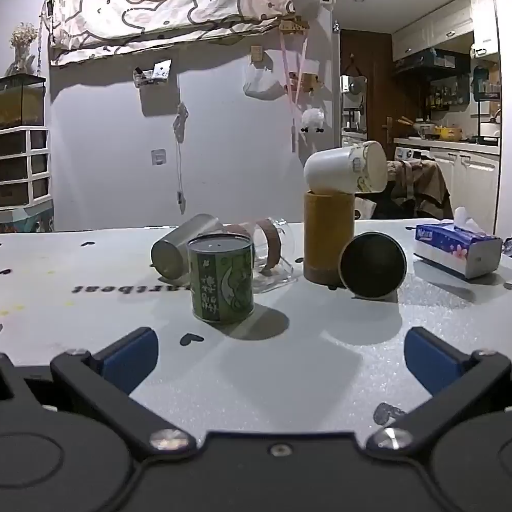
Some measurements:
The longest visible dimension of the green tin at (220, 260) is 3.9 in.
Seen from the camera, the tissue box at (468, 253) lies at a depth of 18.4 in.
Of the pair the green tin at (220, 260) and the white cup at (351, 170), the one farther out is the white cup.
The actual length of the white cup at (351, 170) is close to 4.1 in.
The true width of the white cup at (351, 170) is 2.2 in.
